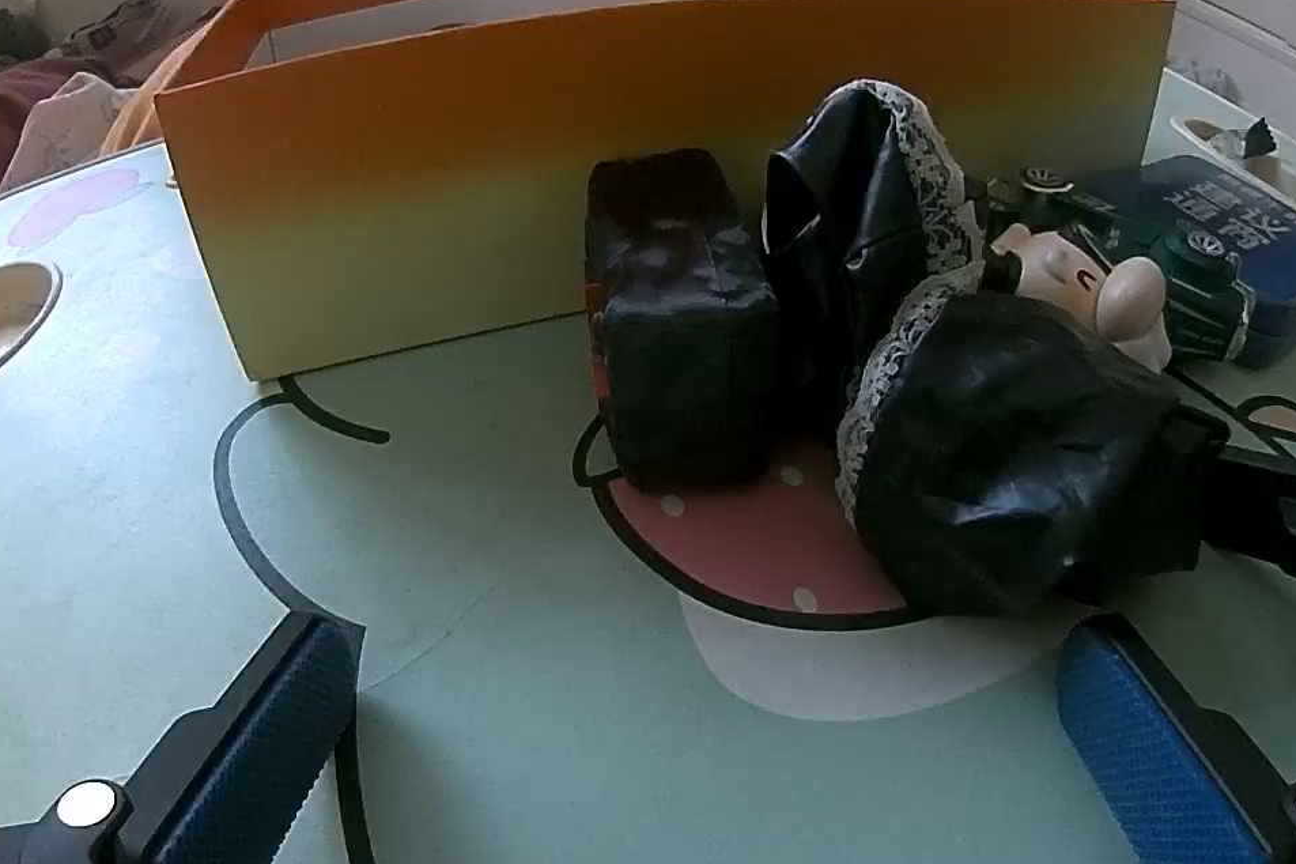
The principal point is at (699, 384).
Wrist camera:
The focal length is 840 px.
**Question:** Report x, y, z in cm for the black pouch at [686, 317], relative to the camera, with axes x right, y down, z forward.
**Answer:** (-0.2, -1.0, 12.0)

